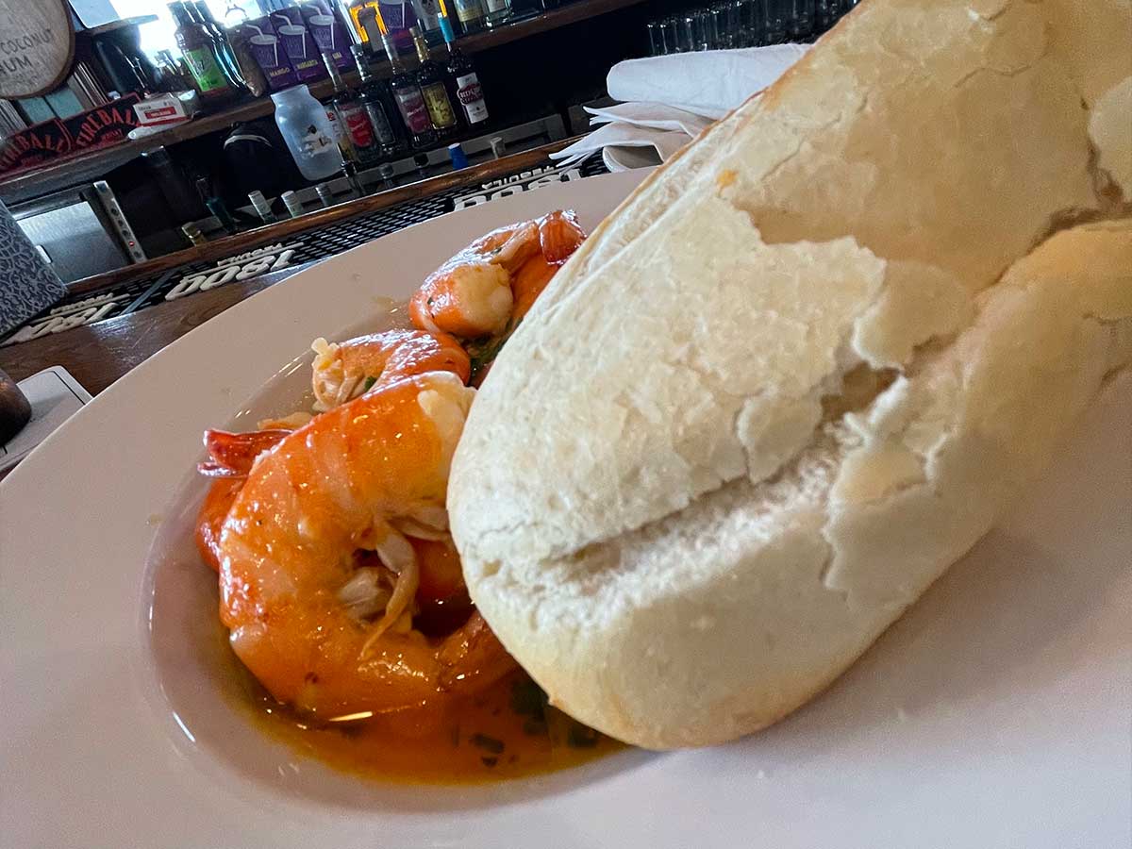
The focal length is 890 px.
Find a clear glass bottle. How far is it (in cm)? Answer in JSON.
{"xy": [408, 98], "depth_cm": 198.6}
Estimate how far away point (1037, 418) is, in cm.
46.3
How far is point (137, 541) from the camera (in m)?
0.706
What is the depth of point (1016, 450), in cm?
46.2
